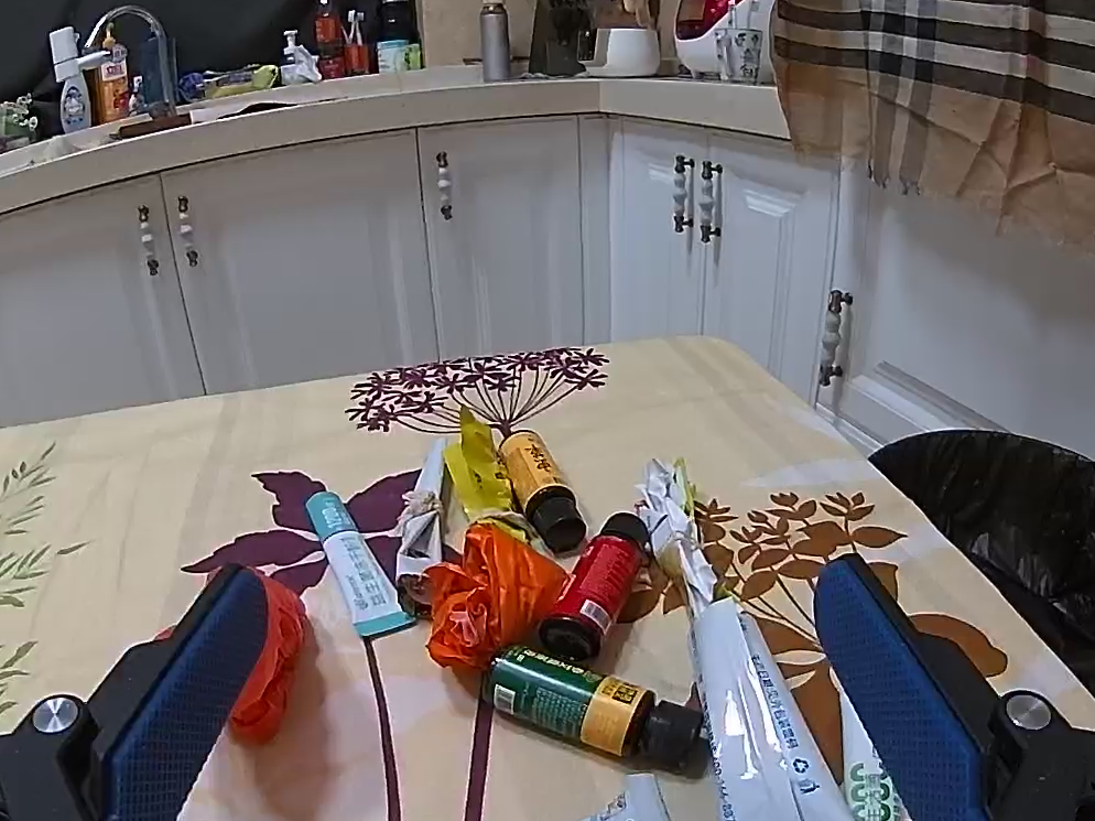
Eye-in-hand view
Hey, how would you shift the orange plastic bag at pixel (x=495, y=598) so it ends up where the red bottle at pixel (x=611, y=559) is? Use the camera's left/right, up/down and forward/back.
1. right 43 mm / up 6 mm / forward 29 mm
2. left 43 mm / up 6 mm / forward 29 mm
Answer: 1. right 43 mm / up 6 mm / forward 29 mm
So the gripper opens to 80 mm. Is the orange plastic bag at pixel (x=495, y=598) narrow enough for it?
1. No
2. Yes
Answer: 2. Yes
